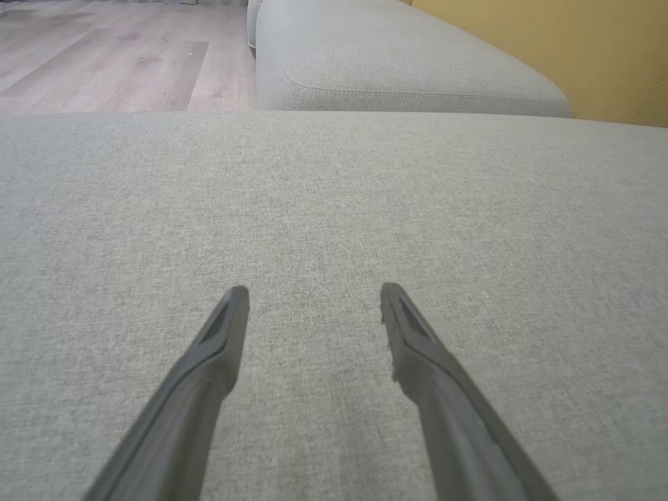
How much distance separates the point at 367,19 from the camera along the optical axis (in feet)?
2.75

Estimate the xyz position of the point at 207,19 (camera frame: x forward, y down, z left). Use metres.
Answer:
(2.522, -1.739, 0.946)

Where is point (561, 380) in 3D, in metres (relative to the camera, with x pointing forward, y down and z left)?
(0.145, 0.055, -0.096)

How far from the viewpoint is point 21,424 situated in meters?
0.11

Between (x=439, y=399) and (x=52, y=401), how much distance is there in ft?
0.45

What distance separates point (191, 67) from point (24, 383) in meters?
1.87

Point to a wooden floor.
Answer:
(76, 63)

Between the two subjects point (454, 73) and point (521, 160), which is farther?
point (454, 73)

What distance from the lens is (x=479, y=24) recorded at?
38.83 inches

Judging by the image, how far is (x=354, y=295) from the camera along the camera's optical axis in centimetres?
16.4

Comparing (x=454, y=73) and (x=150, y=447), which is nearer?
(x=150, y=447)

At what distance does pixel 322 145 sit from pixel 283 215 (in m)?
0.10

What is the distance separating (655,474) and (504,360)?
0.216ft

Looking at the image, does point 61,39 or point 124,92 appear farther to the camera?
point 61,39

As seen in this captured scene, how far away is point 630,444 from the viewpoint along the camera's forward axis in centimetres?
13.1

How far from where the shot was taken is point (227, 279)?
162mm

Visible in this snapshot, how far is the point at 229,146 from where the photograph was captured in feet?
0.86

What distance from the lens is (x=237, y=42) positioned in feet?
6.80

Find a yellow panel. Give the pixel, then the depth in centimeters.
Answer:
[598,56], 65.1 centimeters
